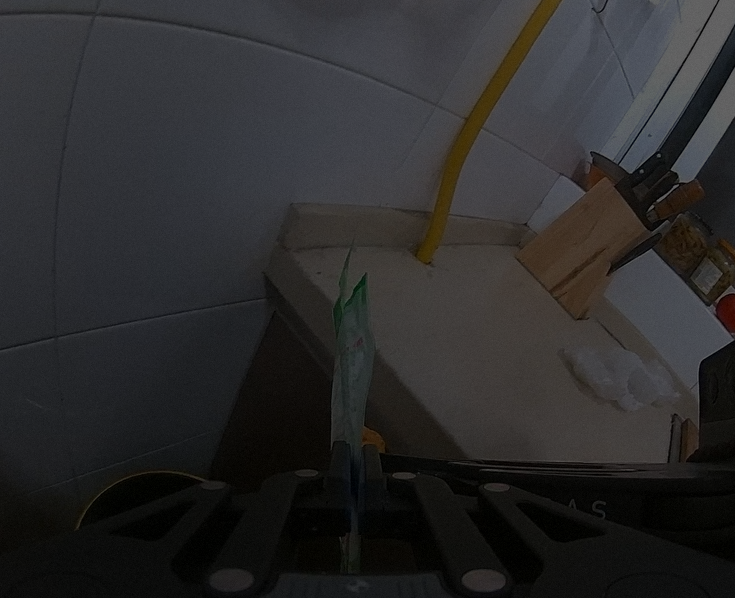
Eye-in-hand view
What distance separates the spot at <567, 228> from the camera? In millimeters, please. 661 millimeters
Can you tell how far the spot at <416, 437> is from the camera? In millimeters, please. 310 millimeters
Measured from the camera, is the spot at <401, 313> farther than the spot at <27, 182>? yes
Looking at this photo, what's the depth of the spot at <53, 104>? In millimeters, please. 187 millimeters
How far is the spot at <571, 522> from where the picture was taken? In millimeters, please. 70 millimeters
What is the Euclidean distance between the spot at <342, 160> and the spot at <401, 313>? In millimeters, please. 153 millimeters
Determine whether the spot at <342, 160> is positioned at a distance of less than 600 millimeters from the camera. yes
